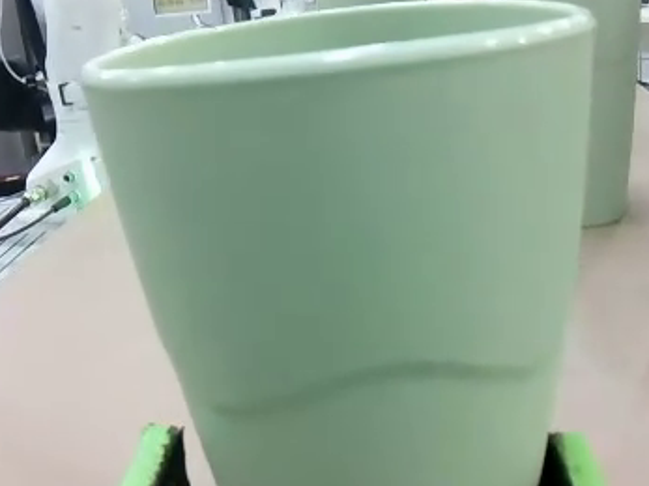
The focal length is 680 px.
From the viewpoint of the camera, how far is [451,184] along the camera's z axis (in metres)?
0.074

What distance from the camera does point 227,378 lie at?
9.2cm

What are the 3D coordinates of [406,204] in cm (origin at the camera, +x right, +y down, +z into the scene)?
(0.9, -0.4, 7.4)

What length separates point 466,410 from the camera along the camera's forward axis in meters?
0.091

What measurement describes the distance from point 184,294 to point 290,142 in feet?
0.095

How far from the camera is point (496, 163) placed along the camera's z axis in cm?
7.5

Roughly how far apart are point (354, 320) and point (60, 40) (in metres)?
0.916

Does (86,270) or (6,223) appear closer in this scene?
(86,270)

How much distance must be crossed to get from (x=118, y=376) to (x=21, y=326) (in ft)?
0.346

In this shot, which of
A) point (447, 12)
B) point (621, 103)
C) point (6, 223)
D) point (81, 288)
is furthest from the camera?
point (6, 223)

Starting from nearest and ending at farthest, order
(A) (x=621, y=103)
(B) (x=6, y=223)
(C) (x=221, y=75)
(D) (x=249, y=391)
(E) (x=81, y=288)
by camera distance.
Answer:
1. (C) (x=221, y=75)
2. (D) (x=249, y=391)
3. (A) (x=621, y=103)
4. (E) (x=81, y=288)
5. (B) (x=6, y=223)

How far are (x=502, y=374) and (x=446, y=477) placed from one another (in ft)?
0.062

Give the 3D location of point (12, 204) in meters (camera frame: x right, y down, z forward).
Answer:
(-0.550, -0.068, 1.096)

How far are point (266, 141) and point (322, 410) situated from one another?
3.9 cm

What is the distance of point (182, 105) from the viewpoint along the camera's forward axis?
72mm

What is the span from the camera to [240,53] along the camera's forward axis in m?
0.132

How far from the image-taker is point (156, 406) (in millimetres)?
295

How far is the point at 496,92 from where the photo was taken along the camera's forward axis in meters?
0.071

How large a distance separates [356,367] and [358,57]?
39 mm

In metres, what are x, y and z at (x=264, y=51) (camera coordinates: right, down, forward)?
(-0.012, -0.040, 0.136)

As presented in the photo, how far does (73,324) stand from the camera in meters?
0.377

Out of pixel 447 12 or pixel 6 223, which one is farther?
pixel 6 223
